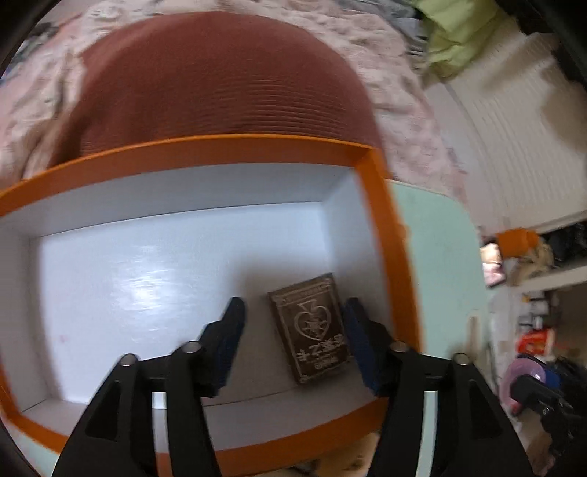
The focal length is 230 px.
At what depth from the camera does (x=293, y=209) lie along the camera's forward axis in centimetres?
14.4

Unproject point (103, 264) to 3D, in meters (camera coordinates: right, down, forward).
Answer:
(-0.118, 0.011, 0.104)

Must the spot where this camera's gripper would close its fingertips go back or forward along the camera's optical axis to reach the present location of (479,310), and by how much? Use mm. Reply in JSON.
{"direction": "forward", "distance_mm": 47}

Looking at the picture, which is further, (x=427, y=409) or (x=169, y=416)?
(x=427, y=409)

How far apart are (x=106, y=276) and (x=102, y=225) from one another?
0.111 ft

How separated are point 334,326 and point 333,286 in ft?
0.079

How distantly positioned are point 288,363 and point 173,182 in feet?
0.384

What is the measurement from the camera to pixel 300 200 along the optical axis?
0.472 feet

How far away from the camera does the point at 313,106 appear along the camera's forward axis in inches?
4.41

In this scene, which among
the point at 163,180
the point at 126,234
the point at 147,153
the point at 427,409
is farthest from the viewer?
the point at 427,409

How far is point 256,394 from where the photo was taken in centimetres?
11.3

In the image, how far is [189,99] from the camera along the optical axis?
106 mm

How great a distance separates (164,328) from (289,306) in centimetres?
7.4

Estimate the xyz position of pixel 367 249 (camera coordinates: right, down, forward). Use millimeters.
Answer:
(40, 2, 118)

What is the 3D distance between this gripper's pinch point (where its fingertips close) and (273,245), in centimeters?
3.7

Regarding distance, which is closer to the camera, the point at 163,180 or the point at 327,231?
the point at 163,180

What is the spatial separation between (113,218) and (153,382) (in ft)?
0.338

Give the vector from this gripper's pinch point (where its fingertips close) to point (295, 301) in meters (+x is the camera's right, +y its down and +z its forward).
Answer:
(0.002, -0.004, -0.007)

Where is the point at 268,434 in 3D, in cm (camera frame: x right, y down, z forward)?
(-1.5, 11.7, 10.4)

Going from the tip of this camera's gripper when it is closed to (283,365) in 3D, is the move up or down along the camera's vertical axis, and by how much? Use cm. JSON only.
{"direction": "down", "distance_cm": 3.6}

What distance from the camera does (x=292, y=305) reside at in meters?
0.122

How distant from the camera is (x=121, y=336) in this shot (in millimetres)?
99

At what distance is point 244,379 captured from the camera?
114 millimetres

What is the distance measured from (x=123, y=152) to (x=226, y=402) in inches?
5.51

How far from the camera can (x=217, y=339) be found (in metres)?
0.079

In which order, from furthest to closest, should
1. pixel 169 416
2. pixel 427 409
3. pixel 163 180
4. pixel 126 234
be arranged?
pixel 427 409
pixel 126 234
pixel 163 180
pixel 169 416

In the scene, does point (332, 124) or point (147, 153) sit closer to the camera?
point (147, 153)
